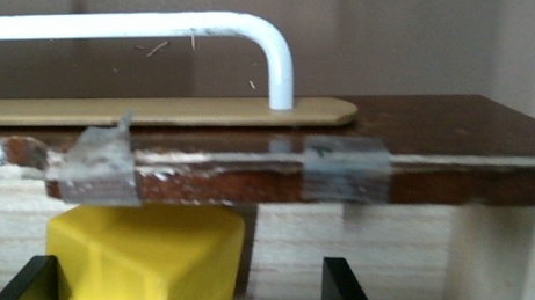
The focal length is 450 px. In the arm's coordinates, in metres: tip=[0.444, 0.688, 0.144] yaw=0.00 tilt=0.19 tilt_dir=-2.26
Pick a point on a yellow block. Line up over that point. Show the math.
Yellow block: pixel (146, 294)
Going straight down, the gripper lands at: (194, 268)
Offset right in the image: about -0.008 m
Offset up in the image: about 0.014 m, after correcting for the viewing angle (in raw pixels, the point is below the landing spot)
Image right, in the arm's axes = (cos(yaw), sin(yaw)) = (cos(0.00), sin(0.00)) = (1.000, 0.000)
Image up, in the arm's axes = (-sin(yaw), cos(yaw)) = (0.000, 1.000)
Move = offset right * image right + offset up * image up = -0.008 * (1.000, 0.000) + 0.014 * (0.000, 1.000) = (-0.008, 0.014) m
Target = tip + move = (0.444, 0.688) + (-0.008, 0.014) = (0.436, 0.702) m
Length of the move = sqrt((-0.008)^2 + 0.014^2) = 0.016 m
Lined up already (within 0.02 m)? 0.016 < 0.02, so yes
